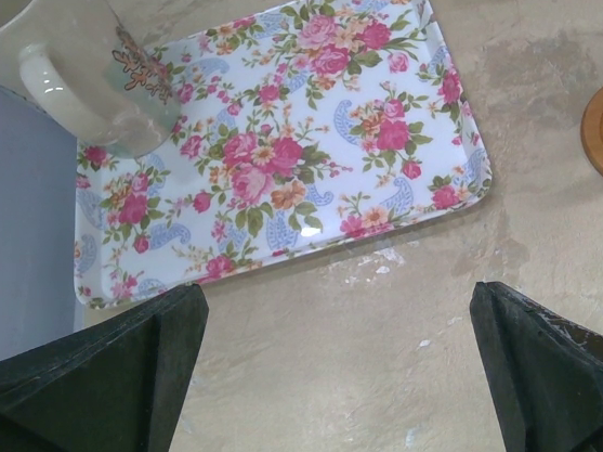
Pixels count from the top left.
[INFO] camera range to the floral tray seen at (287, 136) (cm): 34.7
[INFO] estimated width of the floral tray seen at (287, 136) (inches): 11.7
